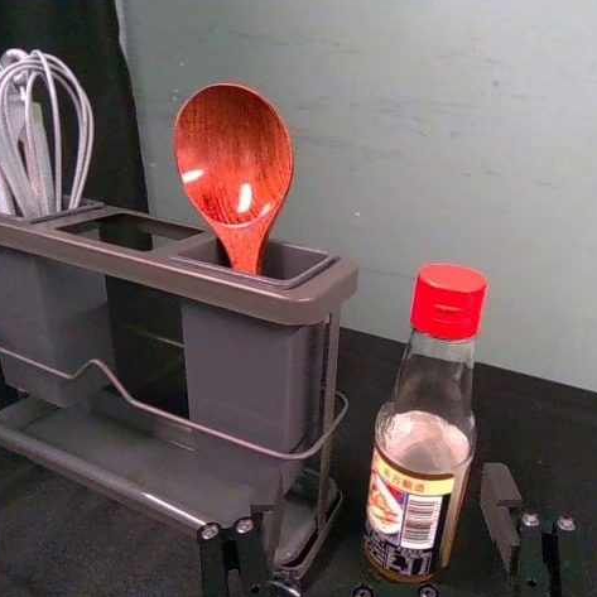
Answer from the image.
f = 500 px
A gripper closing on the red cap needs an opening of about 28mm.
